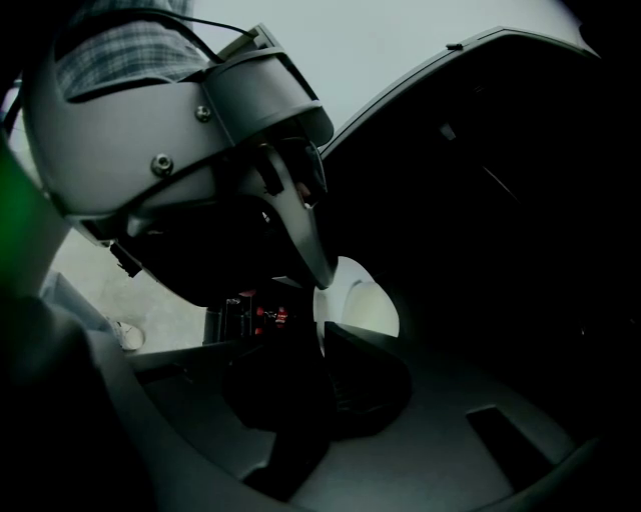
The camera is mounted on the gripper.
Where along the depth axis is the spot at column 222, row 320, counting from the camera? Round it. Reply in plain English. The image puts the spot at column 222, row 320 at a depth of 0.50 m.
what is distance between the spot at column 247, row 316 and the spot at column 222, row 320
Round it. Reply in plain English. Straight-line distance, the spot at column 247, row 316 to the spot at column 222, row 320: 0.13 m.
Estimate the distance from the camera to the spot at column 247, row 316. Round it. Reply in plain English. The estimated depth of the spot at column 247, row 316 from the camera is 0.48 m.
